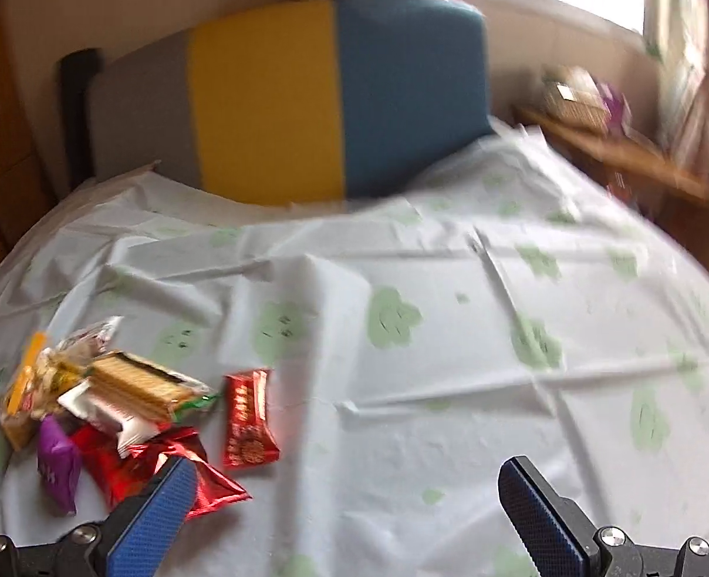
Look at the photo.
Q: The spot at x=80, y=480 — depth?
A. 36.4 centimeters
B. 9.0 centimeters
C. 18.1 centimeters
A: C
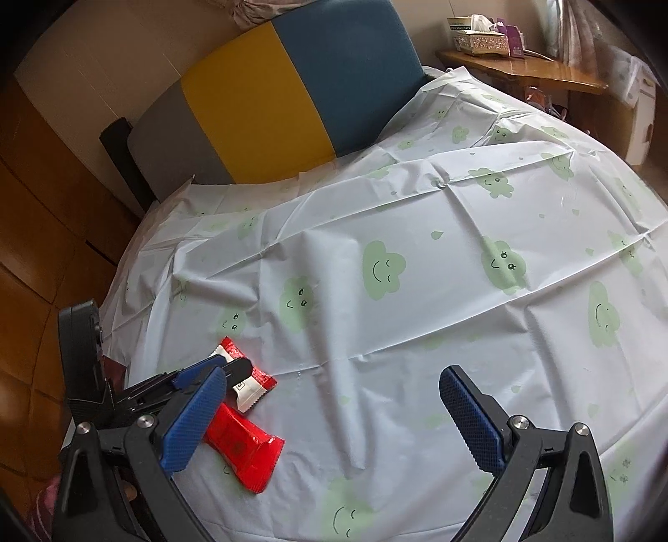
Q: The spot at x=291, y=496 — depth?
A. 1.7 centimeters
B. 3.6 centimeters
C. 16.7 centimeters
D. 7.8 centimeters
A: C
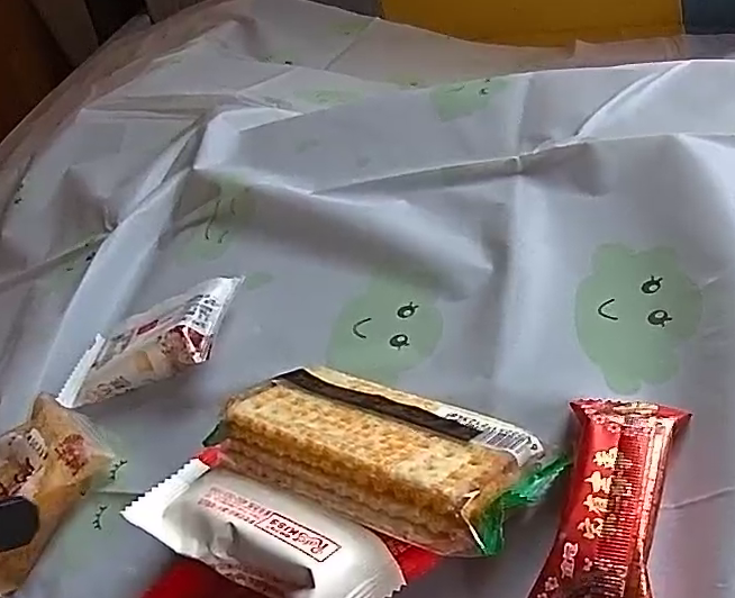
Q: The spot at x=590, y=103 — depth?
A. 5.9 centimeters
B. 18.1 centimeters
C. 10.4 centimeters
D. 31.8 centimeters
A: D
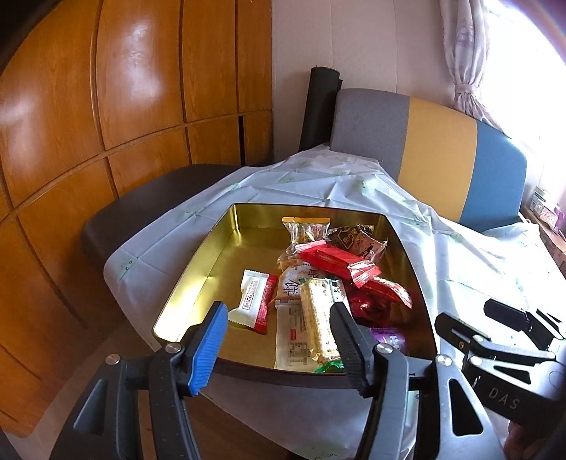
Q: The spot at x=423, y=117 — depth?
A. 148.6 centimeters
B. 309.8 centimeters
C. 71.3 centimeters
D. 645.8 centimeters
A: C
